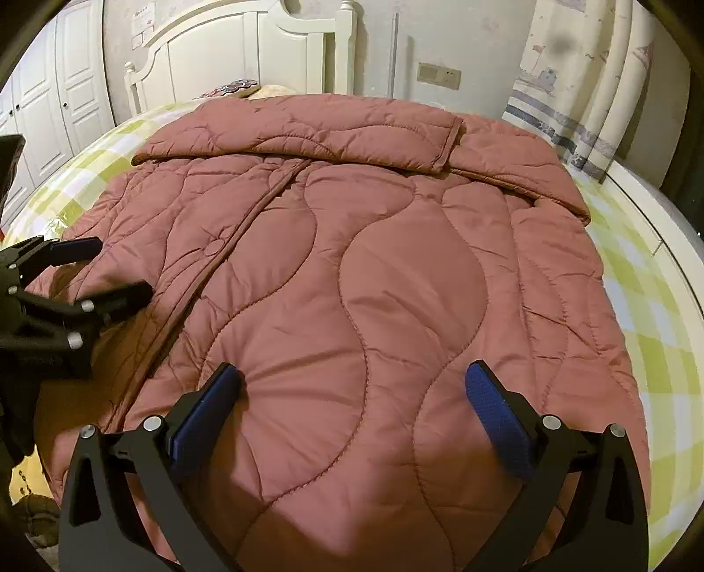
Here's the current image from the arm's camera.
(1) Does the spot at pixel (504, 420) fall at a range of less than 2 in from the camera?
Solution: No.
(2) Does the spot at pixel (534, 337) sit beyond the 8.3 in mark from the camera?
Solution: No.
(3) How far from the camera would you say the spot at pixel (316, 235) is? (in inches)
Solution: 5.4
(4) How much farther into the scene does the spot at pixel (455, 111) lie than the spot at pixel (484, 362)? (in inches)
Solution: 30.7
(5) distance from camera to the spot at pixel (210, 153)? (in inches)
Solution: 8.6
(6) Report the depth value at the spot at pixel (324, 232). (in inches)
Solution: 5.5
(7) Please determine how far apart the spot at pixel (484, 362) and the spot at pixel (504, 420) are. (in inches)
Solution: 1.0
